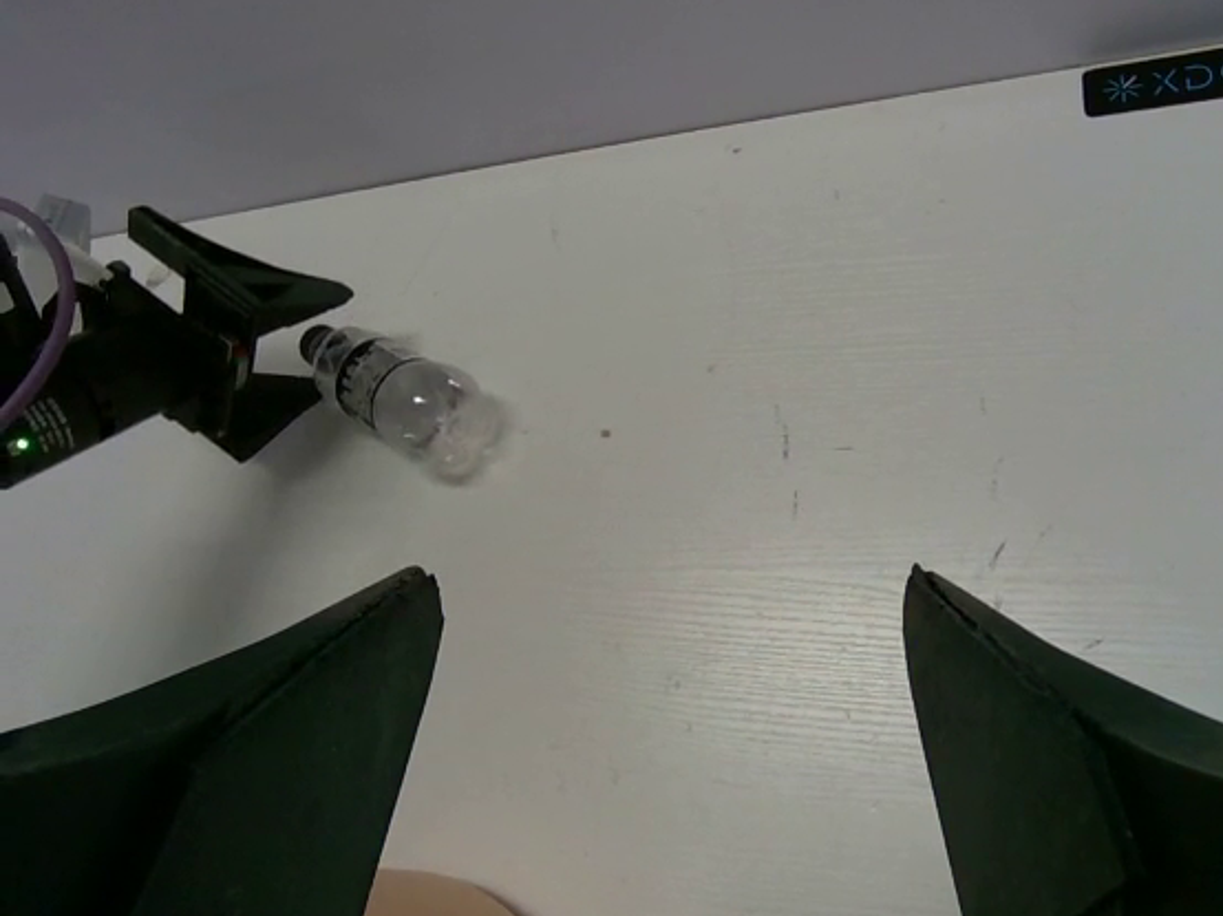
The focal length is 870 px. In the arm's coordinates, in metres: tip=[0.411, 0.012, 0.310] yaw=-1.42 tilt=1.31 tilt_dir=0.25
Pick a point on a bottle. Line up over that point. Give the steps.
Bottle: at (424, 405)
Spot straight below the gripper: (900, 763)
Error right in the picture ≈ -0.270 m
Error up in the picture ≈ 0.215 m
Picture right, in the arm's axes = (cos(yaw), sin(yaw)) = (cos(-1.42), sin(-1.42)) = (0.150, -0.989)
Picture up, in the arm's axes = (-sin(yaw), cos(yaw)) = (0.989, 0.150)
Move = error right × picture right + error up × picture up = -0.270 × (0.150, -0.989) + 0.215 × (0.989, 0.150) = (0.172, 0.299) m
Goal = tip + move = (0.411, 0.012) + (0.172, 0.299) = (0.583, 0.311) m
Distance to move = √(0.172² + 0.299²) = 0.345 m
Lined up before moving (within 0.02 m)? 0.345 ≥ 0.02, so no
